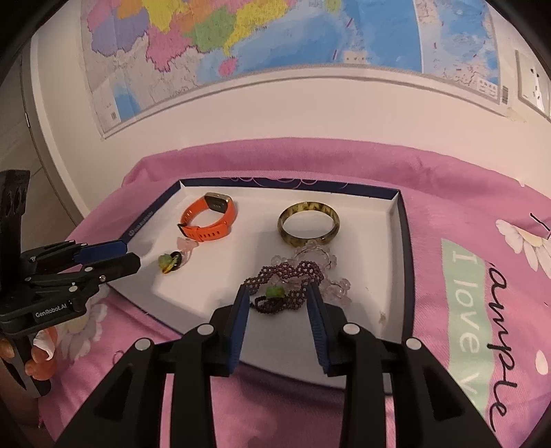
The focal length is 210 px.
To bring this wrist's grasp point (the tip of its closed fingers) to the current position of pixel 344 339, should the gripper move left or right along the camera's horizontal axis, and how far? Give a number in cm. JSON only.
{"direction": "right", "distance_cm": 2.5}

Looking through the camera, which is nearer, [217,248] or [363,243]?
[363,243]

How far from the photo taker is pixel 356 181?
0.216 m

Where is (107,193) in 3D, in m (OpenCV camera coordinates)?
(-0.697, -0.186, 0.650)

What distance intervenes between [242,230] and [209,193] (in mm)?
69

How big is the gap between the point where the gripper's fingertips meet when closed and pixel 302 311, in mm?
32

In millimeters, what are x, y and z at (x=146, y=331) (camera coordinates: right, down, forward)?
(-118, 83, 151)

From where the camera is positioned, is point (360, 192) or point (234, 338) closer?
point (234, 338)

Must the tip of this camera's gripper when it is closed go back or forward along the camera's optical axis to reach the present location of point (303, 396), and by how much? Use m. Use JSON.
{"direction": "back", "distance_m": 0.025}

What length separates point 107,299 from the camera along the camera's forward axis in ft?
0.589

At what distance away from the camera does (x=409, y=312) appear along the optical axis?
0.108 meters

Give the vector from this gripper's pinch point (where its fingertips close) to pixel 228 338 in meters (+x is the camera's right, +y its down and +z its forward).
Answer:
(-0.020, 0.002, -0.056)

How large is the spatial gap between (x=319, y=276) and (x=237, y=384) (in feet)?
0.319

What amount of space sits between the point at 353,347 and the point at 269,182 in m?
0.207

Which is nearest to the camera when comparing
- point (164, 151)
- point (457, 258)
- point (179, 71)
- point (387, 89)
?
point (457, 258)

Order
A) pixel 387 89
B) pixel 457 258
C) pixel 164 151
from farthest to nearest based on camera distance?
1. pixel 164 151
2. pixel 387 89
3. pixel 457 258

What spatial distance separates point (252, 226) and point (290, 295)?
0.098 m

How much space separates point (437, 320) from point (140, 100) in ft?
1.958

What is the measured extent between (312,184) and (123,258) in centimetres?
19.8

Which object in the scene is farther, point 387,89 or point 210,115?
point 210,115

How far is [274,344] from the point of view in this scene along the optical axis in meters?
0.135

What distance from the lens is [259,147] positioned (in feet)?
1.016

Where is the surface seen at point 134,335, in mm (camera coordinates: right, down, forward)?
(-132, 90, 148)

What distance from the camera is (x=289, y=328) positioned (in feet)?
0.464

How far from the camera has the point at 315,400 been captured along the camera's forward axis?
0.332ft

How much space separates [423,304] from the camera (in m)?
0.131

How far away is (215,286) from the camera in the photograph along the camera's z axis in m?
0.177
